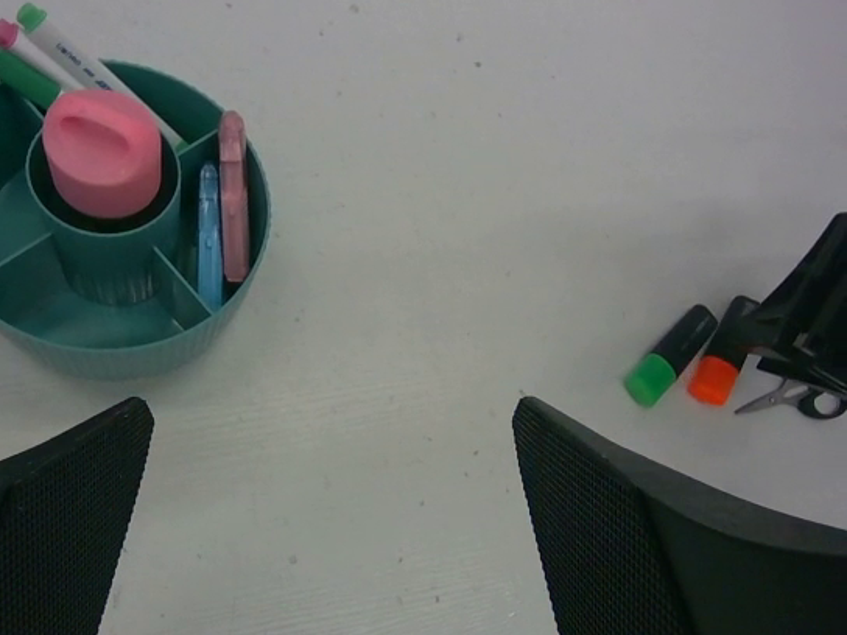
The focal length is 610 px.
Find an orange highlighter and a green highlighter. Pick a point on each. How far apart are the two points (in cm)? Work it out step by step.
Orange highlighter: pixel (720, 364), depth ≈ 44.8 cm
Green highlighter: pixel (657, 369), depth ≈ 43.6 cm
Gap in the image plane ≈ 5.3 cm
Depth gap = 44.8 - 43.6 = 1.2 cm
Distance = √(gap in the image plane² + depth gap²) = √(5.3² + 1.2²) = 5.4 cm
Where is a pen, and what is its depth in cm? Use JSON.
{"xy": [45, 35], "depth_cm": 26.3}
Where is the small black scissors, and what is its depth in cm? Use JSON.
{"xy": [782, 396], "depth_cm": 48.2}
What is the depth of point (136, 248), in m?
0.263
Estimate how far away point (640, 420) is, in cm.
43.9
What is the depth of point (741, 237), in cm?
52.3
